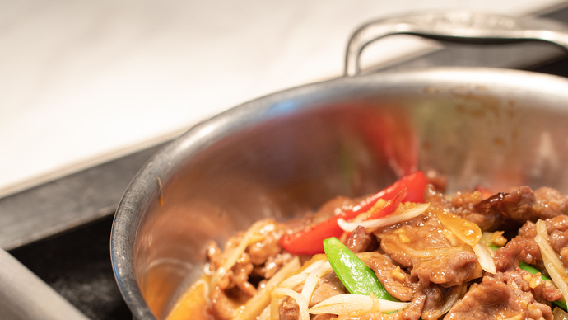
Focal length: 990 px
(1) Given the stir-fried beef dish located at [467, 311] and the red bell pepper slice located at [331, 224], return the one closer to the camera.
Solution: The stir-fried beef dish is nearer the lens.
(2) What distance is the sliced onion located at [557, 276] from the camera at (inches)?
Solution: Close to 15.8 in.
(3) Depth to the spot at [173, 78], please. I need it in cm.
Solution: Depth: 58.6 cm.
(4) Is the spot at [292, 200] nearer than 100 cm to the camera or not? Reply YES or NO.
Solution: YES
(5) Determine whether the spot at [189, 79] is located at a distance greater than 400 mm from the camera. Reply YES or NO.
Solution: YES
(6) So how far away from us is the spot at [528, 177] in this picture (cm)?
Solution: 50.5 cm or so.
